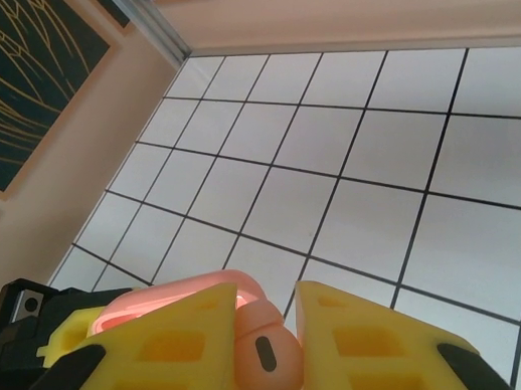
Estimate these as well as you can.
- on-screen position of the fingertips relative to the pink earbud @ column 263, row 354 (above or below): above
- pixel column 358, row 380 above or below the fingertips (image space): below
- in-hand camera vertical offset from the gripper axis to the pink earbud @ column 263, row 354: down: 0.2 centimetres
